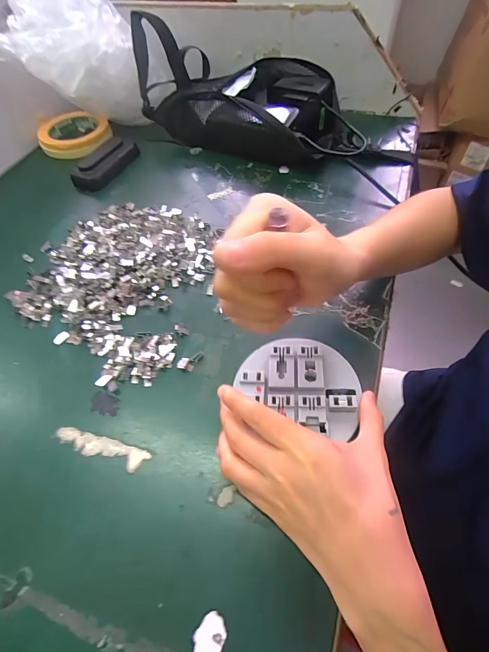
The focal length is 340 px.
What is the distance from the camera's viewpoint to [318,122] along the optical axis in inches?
18.45

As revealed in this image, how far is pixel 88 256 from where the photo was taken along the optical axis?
1.295 ft

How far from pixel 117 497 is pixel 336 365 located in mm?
196

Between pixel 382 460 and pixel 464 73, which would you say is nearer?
pixel 382 460

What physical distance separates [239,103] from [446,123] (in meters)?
1.056

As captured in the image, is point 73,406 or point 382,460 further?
point 73,406

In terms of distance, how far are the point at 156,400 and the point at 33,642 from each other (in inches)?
6.24

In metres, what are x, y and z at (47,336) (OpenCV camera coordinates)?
(-0.193, 0.007, 0.357)

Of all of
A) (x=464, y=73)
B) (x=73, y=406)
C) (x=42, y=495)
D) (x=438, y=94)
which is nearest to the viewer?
(x=42, y=495)

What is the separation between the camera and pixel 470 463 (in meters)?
0.251

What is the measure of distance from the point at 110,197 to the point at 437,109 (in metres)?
1.306

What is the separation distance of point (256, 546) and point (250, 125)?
46.6 centimetres

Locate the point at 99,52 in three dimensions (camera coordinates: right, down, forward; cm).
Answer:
(-18.7, -36.1, 44.1)

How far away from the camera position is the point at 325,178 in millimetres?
450

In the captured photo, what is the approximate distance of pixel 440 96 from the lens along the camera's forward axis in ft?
3.922

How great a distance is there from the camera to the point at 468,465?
0.827 ft

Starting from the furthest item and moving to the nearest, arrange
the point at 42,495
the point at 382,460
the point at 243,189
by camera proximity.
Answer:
1. the point at 243,189
2. the point at 42,495
3. the point at 382,460

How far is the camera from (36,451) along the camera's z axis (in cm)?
29.6

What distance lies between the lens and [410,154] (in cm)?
46.1

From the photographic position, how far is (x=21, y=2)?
43.1cm

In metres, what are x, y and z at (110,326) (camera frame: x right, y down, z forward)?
(-0.129, -0.002, 0.349)

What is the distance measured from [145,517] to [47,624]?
0.075m

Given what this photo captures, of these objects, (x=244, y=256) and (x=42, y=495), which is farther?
(x=42, y=495)
